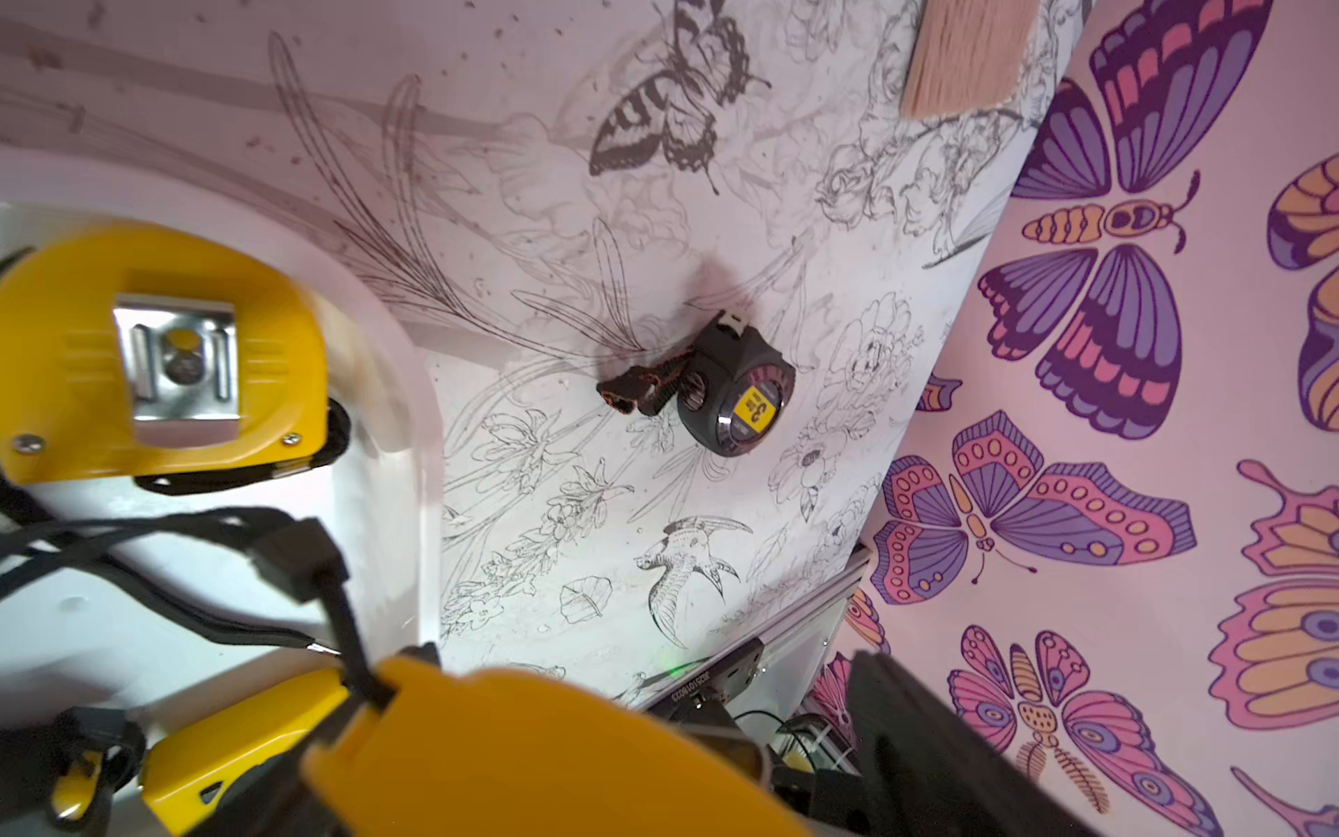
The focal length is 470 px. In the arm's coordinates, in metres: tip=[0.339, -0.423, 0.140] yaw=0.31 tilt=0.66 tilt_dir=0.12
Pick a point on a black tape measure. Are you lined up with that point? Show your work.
Black tape measure: pixel (732, 395)
Spot straight below the gripper: (450, 404)
Offset right in the image: about 0.109 m
Offset up in the image: about -0.018 m
Image right, in the arm's axes = (cos(yaw), sin(yaw)) = (cos(0.31), sin(0.31)) = (0.952, 0.305)
Image up, in the arm's axes = (-sin(yaw), cos(yaw)) = (-0.305, 0.952)
Move = offset right * image right + offset up * image up = 0.109 * (0.952, 0.305) + (-0.018) * (-0.305, 0.952) = (0.109, 0.016) m
Target = tip + move = (0.339, -0.423) + (0.109, 0.016) = (0.448, -0.407) m
Distance to move = sqrt(0.109^2 + 0.016^2) = 0.110 m
Lined up (within 0.02 m)? 0.110 >= 0.02, so no
